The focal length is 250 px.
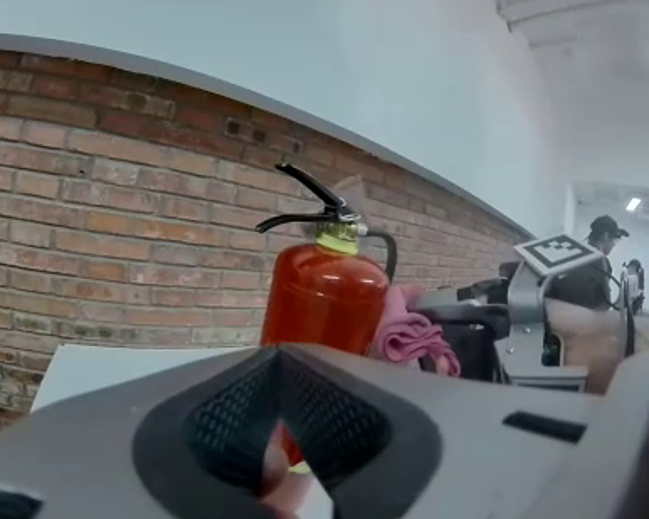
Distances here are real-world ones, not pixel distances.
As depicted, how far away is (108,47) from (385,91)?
2.354 ft

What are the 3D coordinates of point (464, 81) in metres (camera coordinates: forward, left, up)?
(0.924, -0.663, 0.756)

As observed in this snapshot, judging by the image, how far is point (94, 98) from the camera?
1.149 feet

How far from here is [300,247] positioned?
0.929 feet

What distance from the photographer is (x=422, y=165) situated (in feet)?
2.759

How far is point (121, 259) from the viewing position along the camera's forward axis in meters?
0.496

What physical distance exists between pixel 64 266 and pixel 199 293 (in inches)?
13.91

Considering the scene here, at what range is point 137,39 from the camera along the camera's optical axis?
0.277m

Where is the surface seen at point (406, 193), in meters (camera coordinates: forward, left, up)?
(1.046, -0.349, 0.268)

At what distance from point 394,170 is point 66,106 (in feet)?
3.509

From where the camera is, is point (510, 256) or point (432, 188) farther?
point (510, 256)

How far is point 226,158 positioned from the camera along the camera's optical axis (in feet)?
1.913

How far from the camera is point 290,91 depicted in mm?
493

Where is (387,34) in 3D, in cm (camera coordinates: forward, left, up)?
(61.4, -23.1, 68.6)

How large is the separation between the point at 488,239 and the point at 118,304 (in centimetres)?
213.7

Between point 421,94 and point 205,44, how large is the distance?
2.347 feet

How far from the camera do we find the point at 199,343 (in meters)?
0.678

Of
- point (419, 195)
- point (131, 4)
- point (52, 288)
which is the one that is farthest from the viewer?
point (419, 195)

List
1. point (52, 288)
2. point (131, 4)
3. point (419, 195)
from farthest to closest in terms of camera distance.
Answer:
point (419, 195), point (52, 288), point (131, 4)

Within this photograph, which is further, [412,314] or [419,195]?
[419,195]

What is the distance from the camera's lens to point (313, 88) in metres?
0.524

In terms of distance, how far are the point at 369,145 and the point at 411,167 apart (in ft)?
0.785
